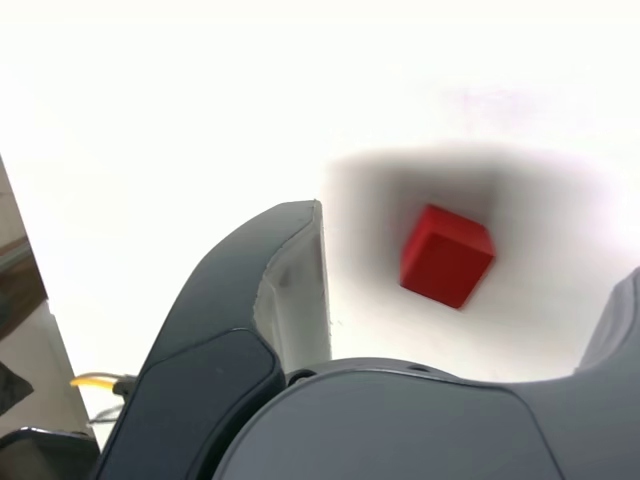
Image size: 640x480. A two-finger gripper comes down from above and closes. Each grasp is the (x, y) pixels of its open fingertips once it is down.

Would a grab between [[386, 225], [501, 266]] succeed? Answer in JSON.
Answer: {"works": true}

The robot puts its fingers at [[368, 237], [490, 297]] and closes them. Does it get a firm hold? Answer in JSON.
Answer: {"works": true}

